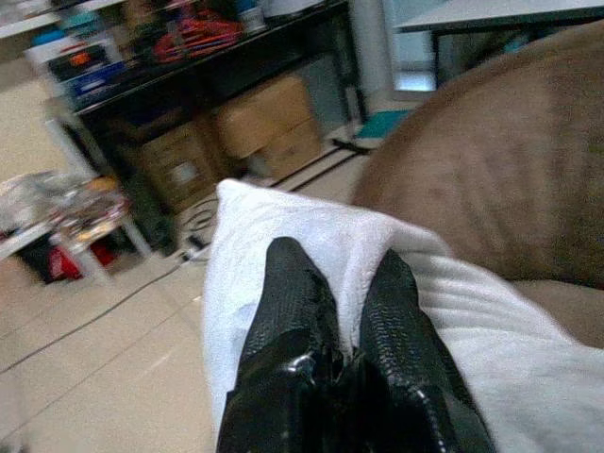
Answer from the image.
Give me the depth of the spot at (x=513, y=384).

As far as I can tell, the spot at (x=513, y=384) is 0.069 meters from the camera.

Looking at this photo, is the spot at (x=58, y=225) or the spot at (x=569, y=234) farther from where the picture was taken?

From the camera's viewpoint, the farther of the spot at (x=58, y=225) and the spot at (x=569, y=234) is the spot at (x=58, y=225).

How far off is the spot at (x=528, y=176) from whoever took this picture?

The camera is separated from the spot at (x=528, y=176) by 0.567 meters.

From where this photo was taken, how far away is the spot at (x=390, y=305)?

From the viewpoint of this photo, the spot at (x=390, y=305) is 0.066 meters away.

